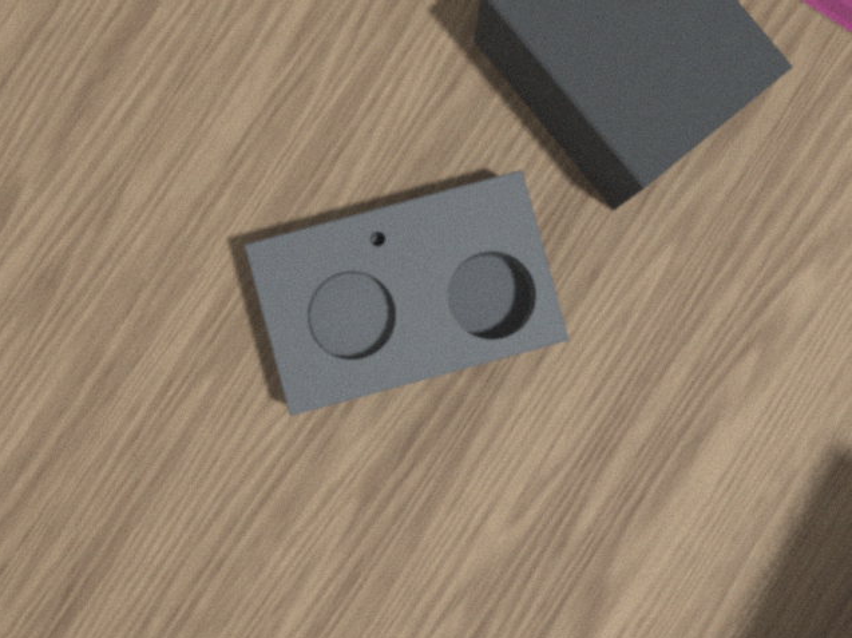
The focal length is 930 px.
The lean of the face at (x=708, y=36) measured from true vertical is 90°.
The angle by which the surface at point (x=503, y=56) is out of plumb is 0°.
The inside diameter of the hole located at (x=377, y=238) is 0.004 m.
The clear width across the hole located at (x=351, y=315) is 0.026 m.
